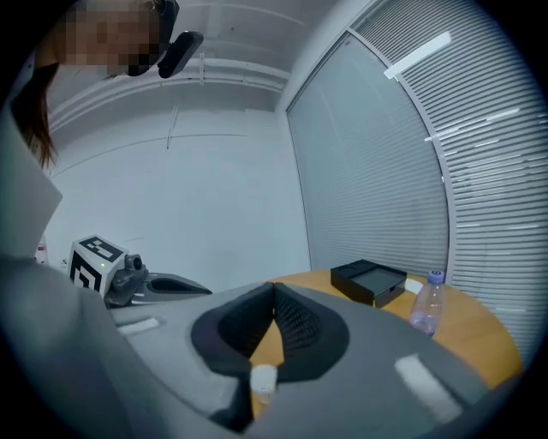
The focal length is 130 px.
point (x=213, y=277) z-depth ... 112.8 cm.
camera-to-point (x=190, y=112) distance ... 121.4 cm.
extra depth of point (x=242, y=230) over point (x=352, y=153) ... 55.6 cm.
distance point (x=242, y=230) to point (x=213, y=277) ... 55.3 cm.
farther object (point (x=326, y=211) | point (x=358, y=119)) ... Point (x=326, y=211).
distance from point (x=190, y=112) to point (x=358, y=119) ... 187.0 cm.
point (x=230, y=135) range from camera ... 135.7 cm.
